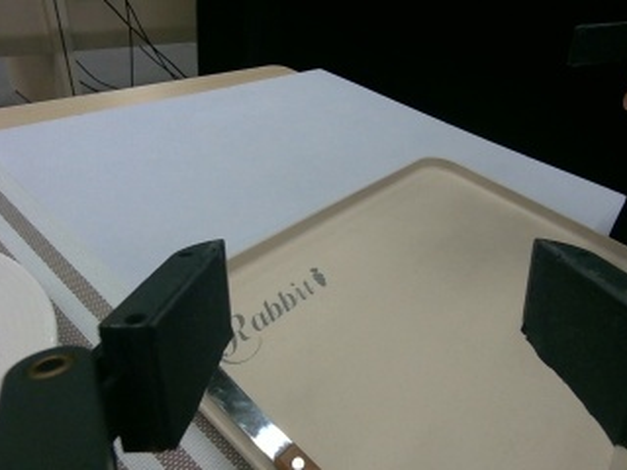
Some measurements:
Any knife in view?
Yes.
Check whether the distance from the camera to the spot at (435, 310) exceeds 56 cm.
No.
